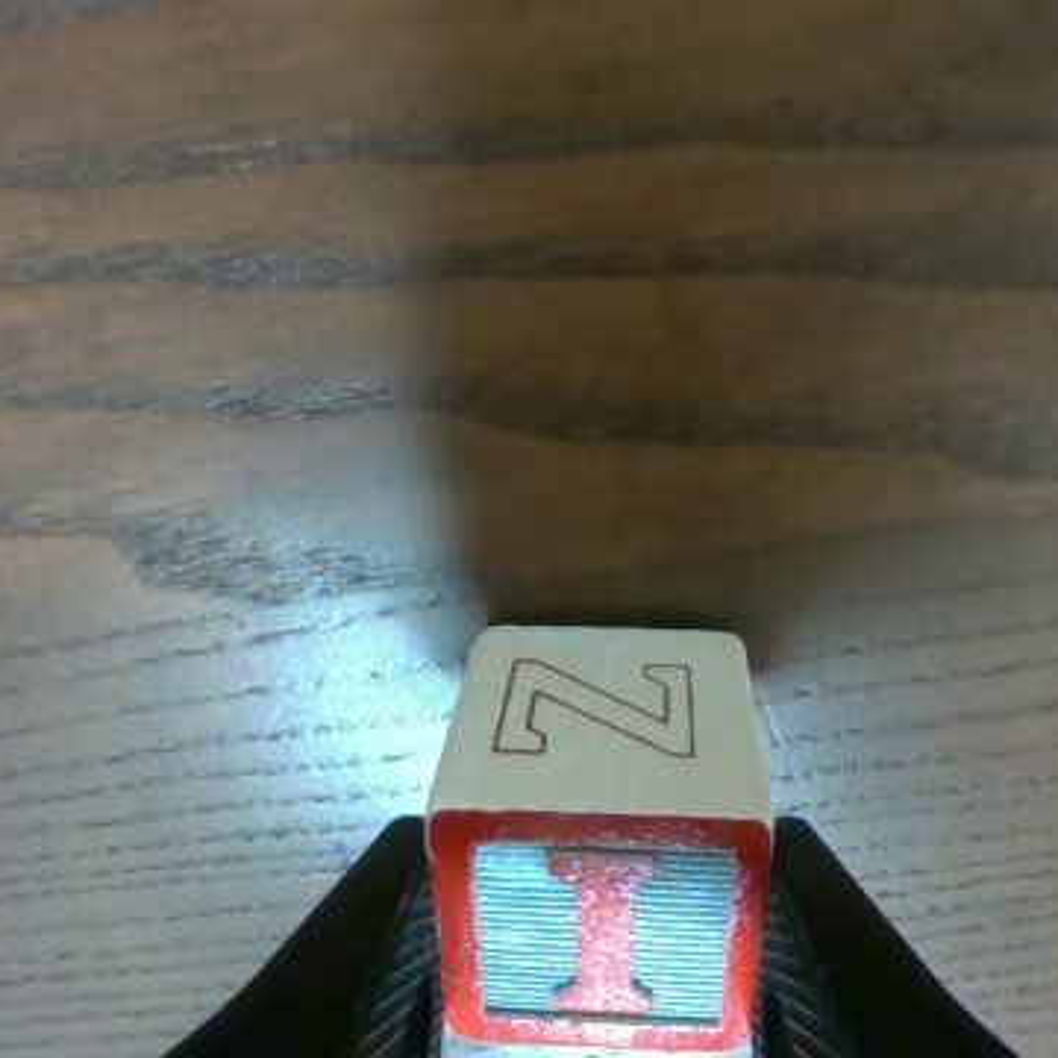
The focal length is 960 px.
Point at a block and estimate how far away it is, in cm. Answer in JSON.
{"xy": [598, 821], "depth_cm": 7.9}
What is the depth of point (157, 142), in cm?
9.3
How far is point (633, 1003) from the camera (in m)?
0.085
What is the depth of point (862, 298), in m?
0.097
